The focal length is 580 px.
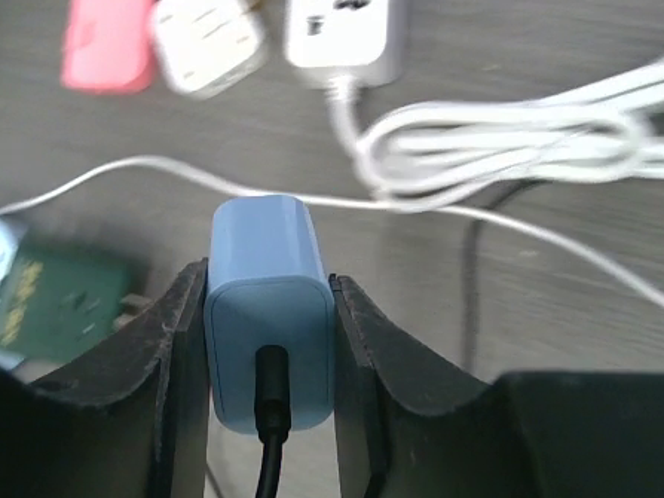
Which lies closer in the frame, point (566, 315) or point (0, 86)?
point (566, 315)

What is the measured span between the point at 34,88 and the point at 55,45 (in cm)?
3.2

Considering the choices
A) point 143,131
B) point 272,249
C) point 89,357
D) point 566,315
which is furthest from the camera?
point 143,131

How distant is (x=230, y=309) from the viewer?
11.0 centimetres

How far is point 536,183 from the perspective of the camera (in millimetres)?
272

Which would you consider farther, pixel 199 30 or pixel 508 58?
pixel 199 30

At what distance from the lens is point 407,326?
0.287m

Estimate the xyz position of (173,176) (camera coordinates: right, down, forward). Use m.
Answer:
(-0.093, -0.043, 0.333)

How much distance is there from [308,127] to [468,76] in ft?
0.279

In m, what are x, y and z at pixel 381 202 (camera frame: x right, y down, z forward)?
(0.024, -0.023, 0.293)

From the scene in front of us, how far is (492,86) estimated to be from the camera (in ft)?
0.923

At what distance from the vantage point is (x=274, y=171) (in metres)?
0.313

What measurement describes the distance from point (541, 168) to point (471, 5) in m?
0.094

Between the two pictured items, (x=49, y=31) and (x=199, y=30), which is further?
(x=49, y=31)

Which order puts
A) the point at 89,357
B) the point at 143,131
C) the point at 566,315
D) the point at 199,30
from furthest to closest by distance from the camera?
the point at 143,131 → the point at 199,30 → the point at 566,315 → the point at 89,357

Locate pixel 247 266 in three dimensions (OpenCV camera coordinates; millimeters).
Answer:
(-18, 4, 125)

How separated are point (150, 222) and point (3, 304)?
94 millimetres

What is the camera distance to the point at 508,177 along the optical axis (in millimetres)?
261

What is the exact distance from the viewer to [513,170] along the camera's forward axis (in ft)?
0.844

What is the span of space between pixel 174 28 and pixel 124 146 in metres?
0.077

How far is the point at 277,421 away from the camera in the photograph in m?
0.117

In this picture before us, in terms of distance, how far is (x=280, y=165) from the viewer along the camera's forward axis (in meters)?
0.312

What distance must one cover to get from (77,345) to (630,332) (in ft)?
0.837
